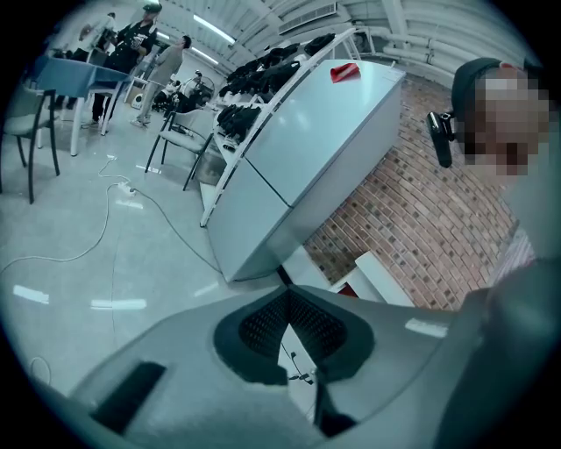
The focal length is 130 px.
Calculate the distance from point (279, 124) to point (268, 197).
a: 42.2 cm b: 165.5 cm c: 83.5 cm d: 21.3 cm
-> a
Point (268, 197) is how far from the camera?
a: 61.2 cm b: 111.8 cm
-> a
How far does the camera sit from point (279, 124)?
a: 63.1 cm b: 30.4 cm
-> a
From the camera's point of view, which is nearer: point (288, 158) or point (330, 285)?
a: point (288, 158) b: point (330, 285)
-> a
Would you say point (303, 265) or point (296, 233) is farther from the camera?
a: point (303, 265) b: point (296, 233)
-> a
